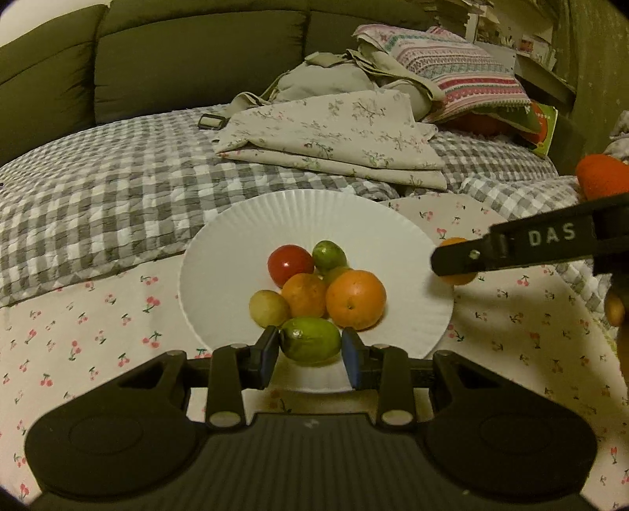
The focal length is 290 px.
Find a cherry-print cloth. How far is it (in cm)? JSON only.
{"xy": [521, 323], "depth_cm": 21.7}
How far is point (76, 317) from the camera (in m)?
0.20
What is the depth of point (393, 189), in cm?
35.2
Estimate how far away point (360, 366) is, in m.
0.10
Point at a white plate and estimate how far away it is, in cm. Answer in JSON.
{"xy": [223, 268], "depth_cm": 22.8}
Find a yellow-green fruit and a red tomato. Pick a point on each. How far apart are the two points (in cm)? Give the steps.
Yellow-green fruit: at (269, 307), depth ≈ 18.6 cm
Red tomato: at (287, 261), depth ≈ 22.8 cm
Offset across the image ≈ 3.1 cm
Depth offset = 22.8 - 18.6 = 4.2 cm
Total distance = √(offset across the image² + depth offset²) = √(3.1² + 4.2²) = 5.2 cm
